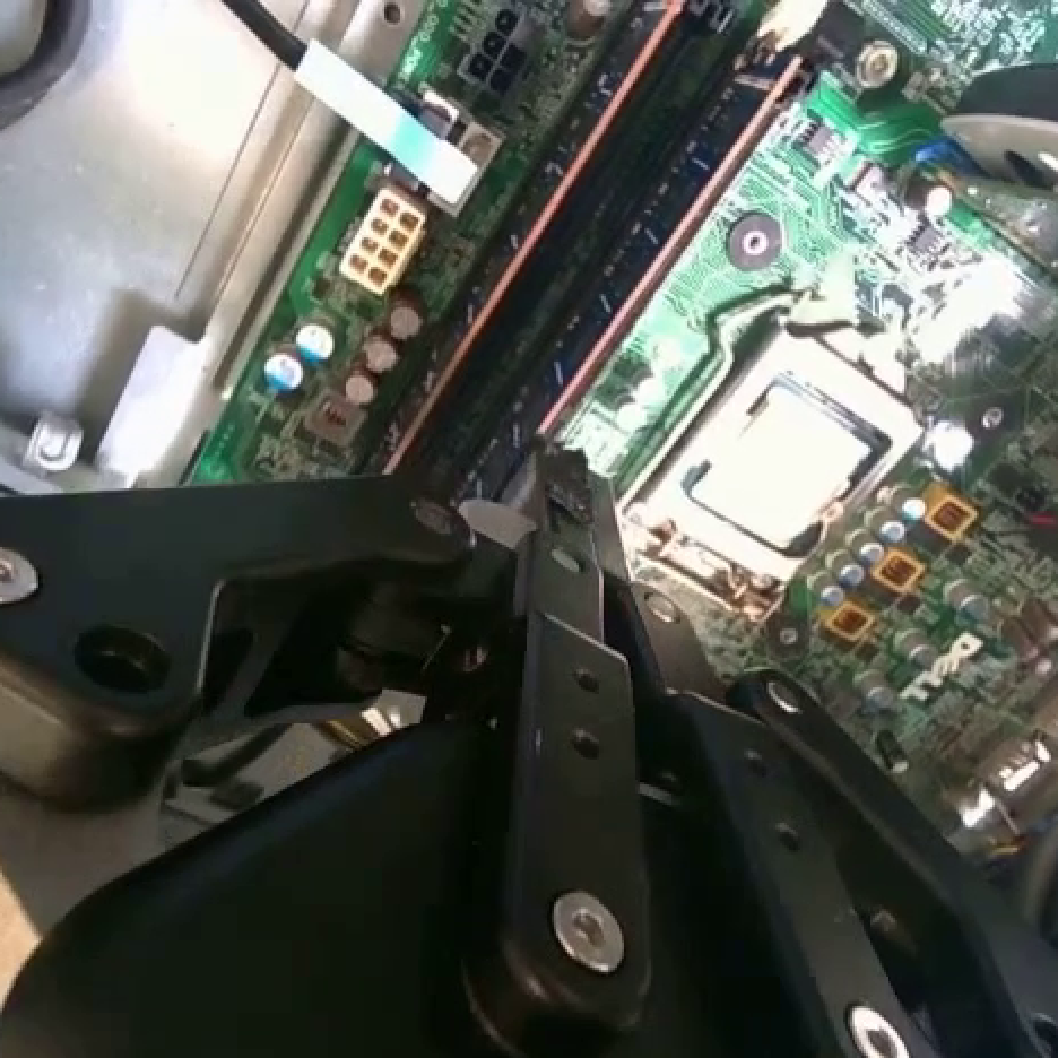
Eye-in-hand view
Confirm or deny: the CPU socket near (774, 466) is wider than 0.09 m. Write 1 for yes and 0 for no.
0

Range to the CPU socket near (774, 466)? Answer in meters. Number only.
0.213

